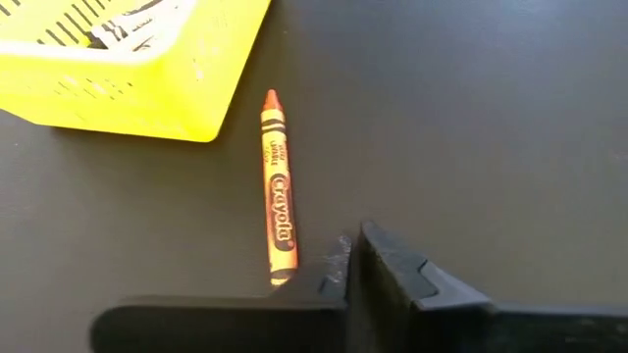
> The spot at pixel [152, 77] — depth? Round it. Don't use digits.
nine centimetres
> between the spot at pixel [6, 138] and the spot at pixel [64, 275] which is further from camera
the spot at pixel [6, 138]
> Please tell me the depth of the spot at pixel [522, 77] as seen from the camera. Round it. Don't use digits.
fourteen centimetres
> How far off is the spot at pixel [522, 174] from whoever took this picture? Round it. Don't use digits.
eleven centimetres
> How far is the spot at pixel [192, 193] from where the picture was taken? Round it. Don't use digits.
twelve centimetres
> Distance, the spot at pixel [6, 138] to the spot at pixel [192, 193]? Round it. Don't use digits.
ten centimetres
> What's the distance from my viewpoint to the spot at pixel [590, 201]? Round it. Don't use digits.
eleven centimetres
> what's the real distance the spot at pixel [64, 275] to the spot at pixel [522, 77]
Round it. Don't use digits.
twenty centimetres
